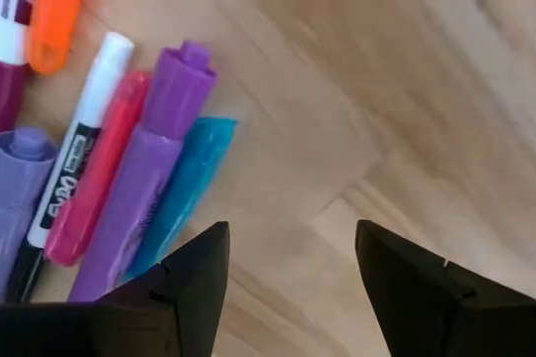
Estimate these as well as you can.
Query: From the camera's view, a person staring at the orange marker at (54, 19) hears 'look at the slim translucent blue plastic marker at (207, 139)'. Which way do they turn, left or right?
Result: right
Query: If objects are stored in an array ordered by image column, with index 0 at the left, which gets index 0: the red-pink marker at (3, 70) or the slim translucent blue plastic marker at (207, 139)?
Result: the red-pink marker
Query: Which way should the gripper move sideways to bump into the red-pink marker at (3, 70), right or left, from the camera's view?
Result: left
Query: Horizontally in the camera view, the space between the orange marker at (54, 19) and the fat purple marker at (184, 78) lies on which side of the orange marker at (54, 19), left or right?
Result: right
